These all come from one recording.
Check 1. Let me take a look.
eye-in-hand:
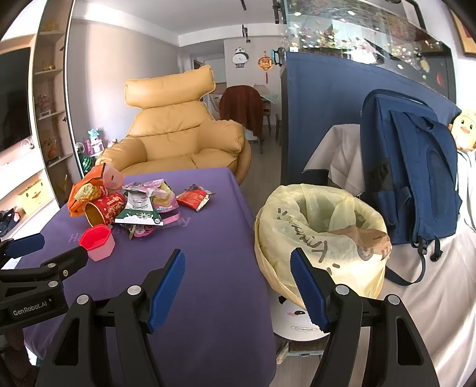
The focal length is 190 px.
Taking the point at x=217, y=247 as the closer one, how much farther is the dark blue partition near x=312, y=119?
Around 32.3 cm.
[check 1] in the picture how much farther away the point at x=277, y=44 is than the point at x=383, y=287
Around 313.3 cm.
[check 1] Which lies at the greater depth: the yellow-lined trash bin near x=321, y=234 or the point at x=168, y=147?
The point at x=168, y=147.
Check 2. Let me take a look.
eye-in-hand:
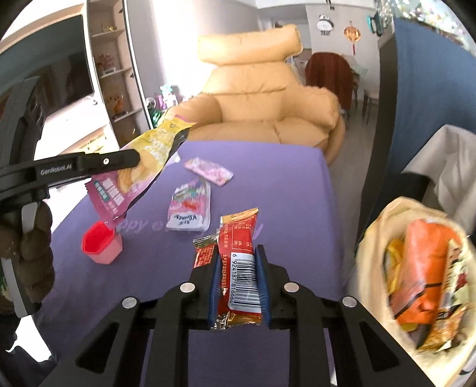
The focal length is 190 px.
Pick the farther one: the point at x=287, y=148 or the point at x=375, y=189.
The point at x=375, y=189.
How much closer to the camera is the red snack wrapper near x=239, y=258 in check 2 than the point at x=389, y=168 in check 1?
18.2 cm.
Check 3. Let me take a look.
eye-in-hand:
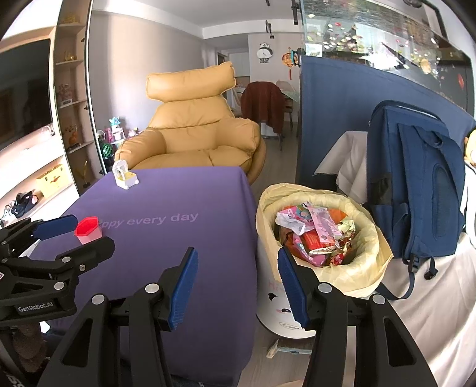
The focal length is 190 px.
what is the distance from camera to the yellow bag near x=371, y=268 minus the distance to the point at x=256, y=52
Around -334.2 cm.
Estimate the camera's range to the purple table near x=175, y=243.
Around 33.7 cm.
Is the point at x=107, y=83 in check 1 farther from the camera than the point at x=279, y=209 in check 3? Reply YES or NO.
YES.
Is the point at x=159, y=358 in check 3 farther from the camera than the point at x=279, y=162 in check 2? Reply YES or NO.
NO.
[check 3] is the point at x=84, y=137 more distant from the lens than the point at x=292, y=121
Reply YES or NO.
NO.
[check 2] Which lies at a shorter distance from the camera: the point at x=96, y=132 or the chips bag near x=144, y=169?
The chips bag near x=144, y=169.
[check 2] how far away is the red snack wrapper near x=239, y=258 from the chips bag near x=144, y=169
Around 13.1 cm.
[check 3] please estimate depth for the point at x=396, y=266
Around 27.0 cm.
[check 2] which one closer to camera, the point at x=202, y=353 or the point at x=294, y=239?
The point at x=202, y=353.
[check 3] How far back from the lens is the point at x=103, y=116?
Around 186.1 cm.
